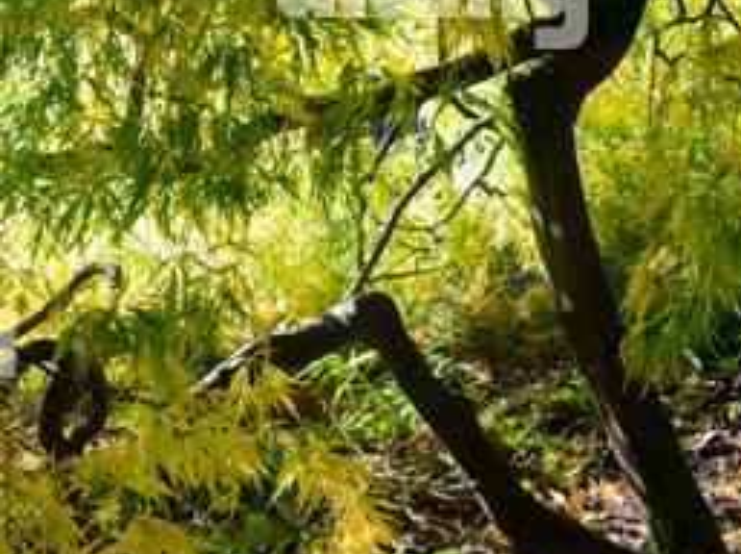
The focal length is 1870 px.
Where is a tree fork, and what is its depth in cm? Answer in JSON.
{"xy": [589, 284], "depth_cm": 290.2}
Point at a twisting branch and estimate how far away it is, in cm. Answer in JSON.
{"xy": [477, 454], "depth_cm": 293.9}
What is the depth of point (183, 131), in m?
2.223
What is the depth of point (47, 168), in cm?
235.0
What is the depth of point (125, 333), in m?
2.337
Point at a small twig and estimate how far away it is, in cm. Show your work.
Position in the image: (410, 197)
Opposite edges: (347, 295), (485, 113)
Size in the image = √((485 − 347)² + (295 − 113)²) = 228 px
Real size ≈ 34.7 cm
Depth = focal length × real size ÷ size in the image = 1870 × 34.7 ÷ 228 = 284.6 cm
